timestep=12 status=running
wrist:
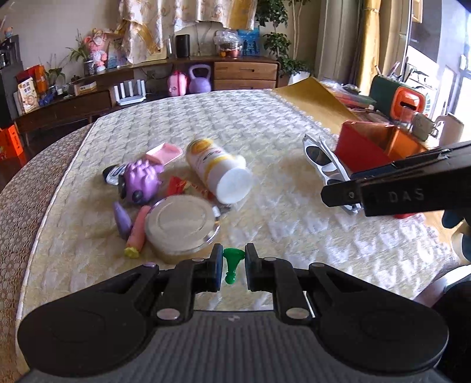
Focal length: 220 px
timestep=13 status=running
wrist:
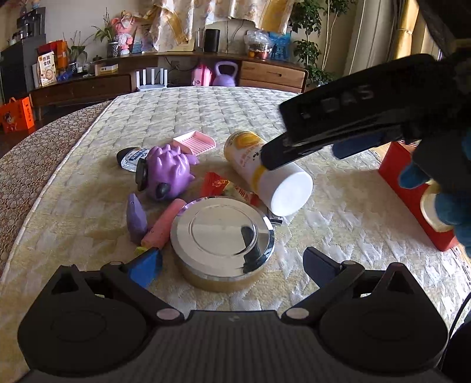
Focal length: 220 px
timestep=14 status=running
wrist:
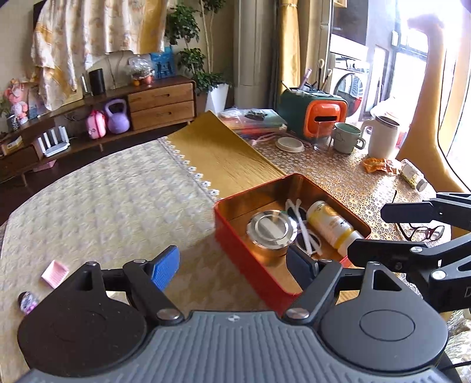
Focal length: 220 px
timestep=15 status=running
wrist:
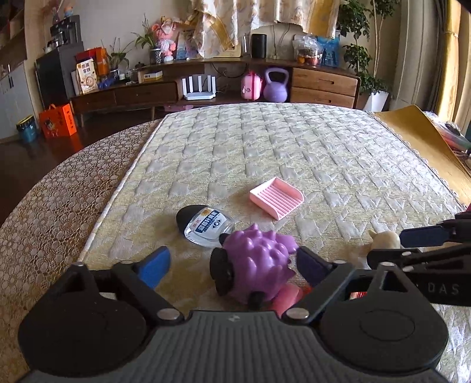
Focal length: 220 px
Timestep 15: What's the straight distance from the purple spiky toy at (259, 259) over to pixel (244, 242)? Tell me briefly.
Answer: It comes to 15 millimeters.
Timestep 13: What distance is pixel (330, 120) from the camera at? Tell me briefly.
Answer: The camera is 76 millimeters from pixel (330, 120).
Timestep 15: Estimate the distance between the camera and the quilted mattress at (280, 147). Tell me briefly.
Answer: Somewhere near 319 millimeters.
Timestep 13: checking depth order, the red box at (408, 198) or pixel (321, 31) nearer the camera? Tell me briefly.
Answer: The red box at (408, 198) sits closer.
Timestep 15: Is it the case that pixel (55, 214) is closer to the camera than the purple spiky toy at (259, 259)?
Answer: No
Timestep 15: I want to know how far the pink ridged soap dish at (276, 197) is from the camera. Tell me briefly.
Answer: Roughly 227 millimeters from the viewpoint.
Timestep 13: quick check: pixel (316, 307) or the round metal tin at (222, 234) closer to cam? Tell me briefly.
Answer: Pixel (316, 307), by the look of it.
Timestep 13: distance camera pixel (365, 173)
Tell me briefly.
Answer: I'd say 298 millimeters.
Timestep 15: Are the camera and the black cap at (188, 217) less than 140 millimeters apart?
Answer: No
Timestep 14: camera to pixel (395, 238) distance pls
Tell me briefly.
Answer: 347 millimeters, roughly.
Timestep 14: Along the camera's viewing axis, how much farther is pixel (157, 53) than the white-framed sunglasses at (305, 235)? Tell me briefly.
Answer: 1132 millimeters behind.
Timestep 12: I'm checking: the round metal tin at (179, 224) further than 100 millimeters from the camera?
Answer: Yes
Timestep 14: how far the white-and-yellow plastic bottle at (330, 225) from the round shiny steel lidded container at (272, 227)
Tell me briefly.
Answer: Close to 93 millimeters.
